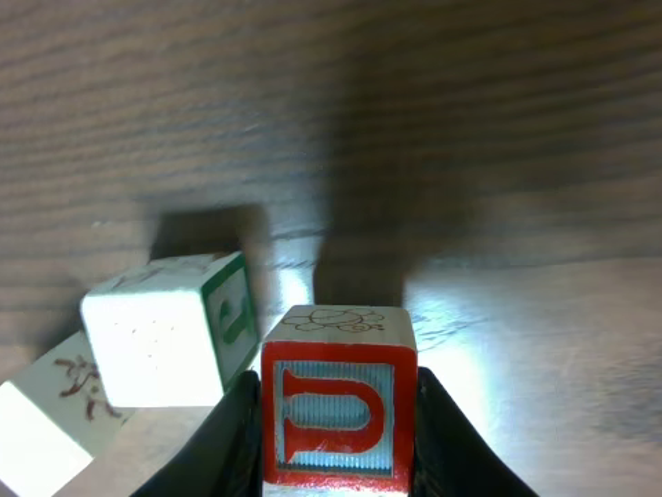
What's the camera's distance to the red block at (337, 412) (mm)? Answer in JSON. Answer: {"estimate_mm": 83}
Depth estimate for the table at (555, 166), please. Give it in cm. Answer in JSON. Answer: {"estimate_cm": 10.7}
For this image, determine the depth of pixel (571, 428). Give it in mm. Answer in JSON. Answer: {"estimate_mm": 125}
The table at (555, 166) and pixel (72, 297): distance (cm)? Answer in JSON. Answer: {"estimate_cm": 14.3}
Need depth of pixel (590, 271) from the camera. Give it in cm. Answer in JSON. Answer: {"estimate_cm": 11.2}
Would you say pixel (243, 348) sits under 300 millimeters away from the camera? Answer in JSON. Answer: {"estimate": true}
